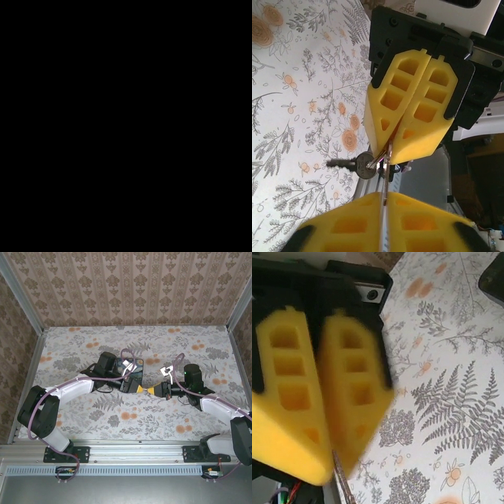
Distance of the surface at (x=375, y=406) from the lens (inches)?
I'd say 4.7 inches.
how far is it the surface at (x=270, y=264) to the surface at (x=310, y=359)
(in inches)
About 1.8 inches apart.
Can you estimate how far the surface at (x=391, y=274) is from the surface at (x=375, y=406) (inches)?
About 22.6 inches, straight-line.
